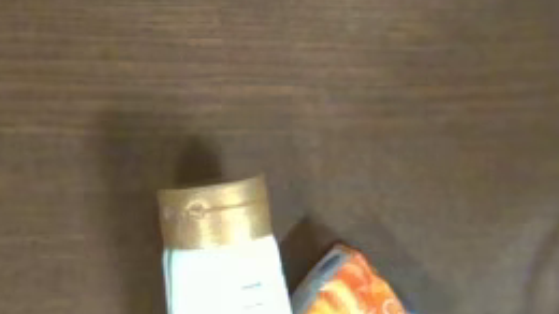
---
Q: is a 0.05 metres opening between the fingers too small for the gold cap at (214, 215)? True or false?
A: false
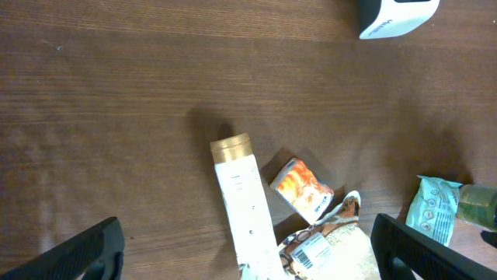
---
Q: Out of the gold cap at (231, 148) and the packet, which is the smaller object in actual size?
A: the gold cap
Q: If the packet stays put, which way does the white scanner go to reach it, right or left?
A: left
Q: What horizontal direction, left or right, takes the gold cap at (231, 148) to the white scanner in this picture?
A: right
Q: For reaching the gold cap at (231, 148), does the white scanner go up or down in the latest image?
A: down
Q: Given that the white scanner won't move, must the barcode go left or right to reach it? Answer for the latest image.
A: right
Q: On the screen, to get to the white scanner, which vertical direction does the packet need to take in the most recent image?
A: up
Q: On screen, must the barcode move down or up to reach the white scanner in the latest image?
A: up
